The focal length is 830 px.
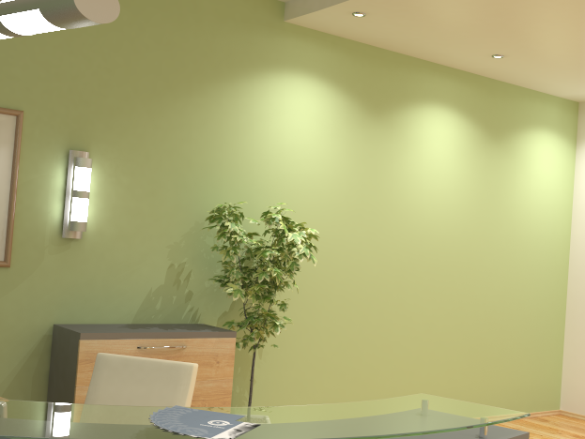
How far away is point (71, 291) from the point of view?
5610 mm

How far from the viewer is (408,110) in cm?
736

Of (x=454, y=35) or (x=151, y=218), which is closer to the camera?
(x=151, y=218)

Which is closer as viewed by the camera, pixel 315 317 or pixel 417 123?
pixel 315 317

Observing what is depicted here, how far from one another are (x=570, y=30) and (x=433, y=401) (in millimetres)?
4285

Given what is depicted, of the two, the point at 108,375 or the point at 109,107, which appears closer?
the point at 108,375

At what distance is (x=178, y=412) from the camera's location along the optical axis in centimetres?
228

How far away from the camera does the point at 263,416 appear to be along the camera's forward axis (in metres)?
2.29

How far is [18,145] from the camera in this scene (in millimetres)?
5361

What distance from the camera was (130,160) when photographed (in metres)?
5.83

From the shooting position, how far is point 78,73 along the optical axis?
560 cm

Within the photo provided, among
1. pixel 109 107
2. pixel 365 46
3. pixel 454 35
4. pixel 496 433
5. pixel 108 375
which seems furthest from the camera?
pixel 365 46

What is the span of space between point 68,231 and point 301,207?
1.93 meters

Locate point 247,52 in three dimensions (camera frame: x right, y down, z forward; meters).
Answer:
(-0.34, -1.28, 6.37)

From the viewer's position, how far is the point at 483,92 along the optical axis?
26.0 feet

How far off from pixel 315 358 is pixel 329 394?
348 millimetres

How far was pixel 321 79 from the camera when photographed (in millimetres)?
6787

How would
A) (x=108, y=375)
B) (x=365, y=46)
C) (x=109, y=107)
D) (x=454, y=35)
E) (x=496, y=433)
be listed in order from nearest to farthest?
(x=496, y=433) < (x=108, y=375) < (x=109, y=107) < (x=454, y=35) < (x=365, y=46)

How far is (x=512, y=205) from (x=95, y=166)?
4.34m

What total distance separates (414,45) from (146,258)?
9.47ft

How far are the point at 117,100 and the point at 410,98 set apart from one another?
2.78 metres

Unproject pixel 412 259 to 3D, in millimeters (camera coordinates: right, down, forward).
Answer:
(1080, 358, 7429)

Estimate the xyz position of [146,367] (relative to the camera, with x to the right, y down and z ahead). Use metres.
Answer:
(-0.65, 0.66, 3.78)
